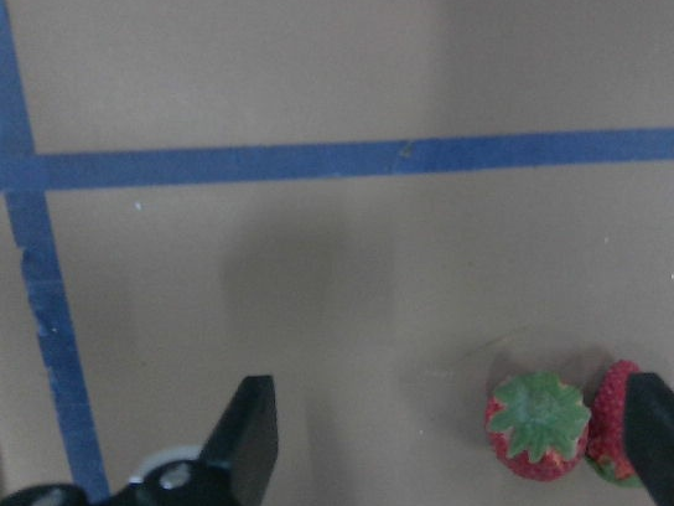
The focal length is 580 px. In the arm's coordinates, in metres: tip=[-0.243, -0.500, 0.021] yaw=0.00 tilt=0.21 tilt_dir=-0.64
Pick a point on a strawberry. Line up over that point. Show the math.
Strawberry: at (535, 416)
Going straight down, the gripper lands at: (430, 346)
Error right in the image ≈ 0.026 m
Error up in the image ≈ -0.012 m
Image right, in the arm's axes = (cos(yaw), sin(yaw)) = (cos(0.00), sin(0.00)) = (1.000, 0.000)
Image up, in the arm's axes = (-sin(yaw), cos(yaw)) = (0.000, 1.000)
Move = error right × image right + error up × image up = 0.026 × (1.000, 0.000) + (-0.012) × (0.000, 1.000) = (0.026, -0.012) m
New position = tip + move = (-0.243, -0.500) + (0.026, -0.012) = (-0.217, -0.512) m
Distance to move = √(0.026² + (-0.012)²) = 0.029 m
Lined up before moving (within 0.02 m)? 0.029 ≥ 0.02, so no
